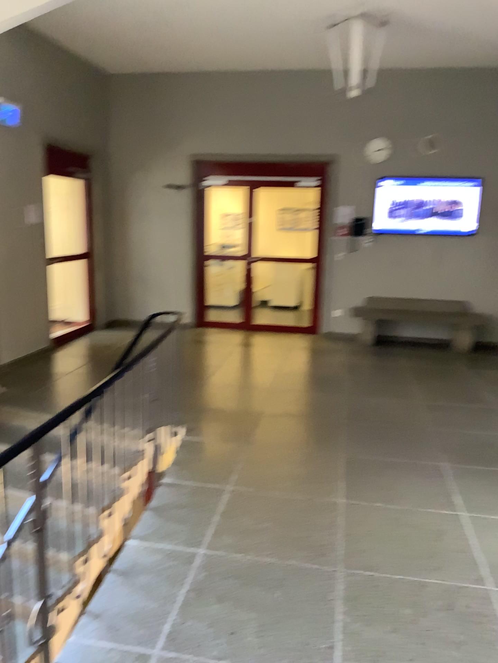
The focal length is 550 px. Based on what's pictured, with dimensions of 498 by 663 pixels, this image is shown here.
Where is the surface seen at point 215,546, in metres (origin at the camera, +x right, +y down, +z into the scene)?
(-0.16, 1.11, 2.75)

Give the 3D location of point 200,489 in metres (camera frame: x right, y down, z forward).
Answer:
(-0.29, 0.99, 3.31)

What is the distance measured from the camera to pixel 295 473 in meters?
3.55

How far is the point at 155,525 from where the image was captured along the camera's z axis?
290cm

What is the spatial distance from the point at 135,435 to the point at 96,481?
19.2 inches

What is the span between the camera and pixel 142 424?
444 cm

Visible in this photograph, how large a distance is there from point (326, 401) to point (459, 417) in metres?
1.11

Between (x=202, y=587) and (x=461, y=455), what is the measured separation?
222 cm

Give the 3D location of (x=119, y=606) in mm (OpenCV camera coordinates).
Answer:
(-540, 1184, 2318)

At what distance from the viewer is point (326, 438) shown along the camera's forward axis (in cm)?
414

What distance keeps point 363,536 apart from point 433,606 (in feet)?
1.79

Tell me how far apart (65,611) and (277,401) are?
3.03 metres

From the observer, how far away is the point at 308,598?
7.86 feet

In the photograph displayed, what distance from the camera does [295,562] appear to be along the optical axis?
2643mm

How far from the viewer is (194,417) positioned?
14.7 feet

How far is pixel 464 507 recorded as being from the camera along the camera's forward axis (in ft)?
10.4

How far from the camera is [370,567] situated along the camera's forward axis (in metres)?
2.62
